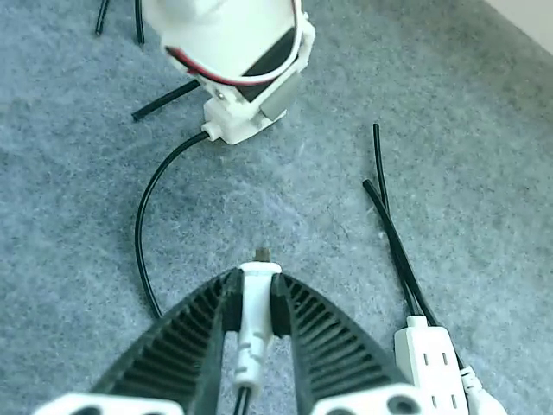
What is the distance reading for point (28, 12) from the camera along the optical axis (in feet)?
0.79

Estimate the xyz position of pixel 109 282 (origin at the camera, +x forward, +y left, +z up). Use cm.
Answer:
(19.8, 9.0, -3.8)

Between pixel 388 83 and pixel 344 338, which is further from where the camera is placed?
pixel 388 83

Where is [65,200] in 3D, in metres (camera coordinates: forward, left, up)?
(0.208, 0.118, 0.004)

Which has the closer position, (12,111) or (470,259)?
(12,111)

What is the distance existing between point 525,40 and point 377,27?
16.1cm

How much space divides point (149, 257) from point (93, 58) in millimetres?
132

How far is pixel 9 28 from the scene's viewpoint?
0.23 m

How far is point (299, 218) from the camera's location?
241 millimetres

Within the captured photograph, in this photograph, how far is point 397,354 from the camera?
225 millimetres

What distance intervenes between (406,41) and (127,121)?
231 mm

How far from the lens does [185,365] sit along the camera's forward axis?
0.09 m

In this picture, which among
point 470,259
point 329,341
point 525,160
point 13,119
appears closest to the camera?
point 329,341

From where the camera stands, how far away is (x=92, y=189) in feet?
0.70

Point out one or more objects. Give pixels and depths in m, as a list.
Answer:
- plug (255, 332): 0.115 m

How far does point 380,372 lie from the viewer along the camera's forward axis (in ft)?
0.27

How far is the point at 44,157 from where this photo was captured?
0.21 metres

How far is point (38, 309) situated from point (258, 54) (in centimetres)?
15.5
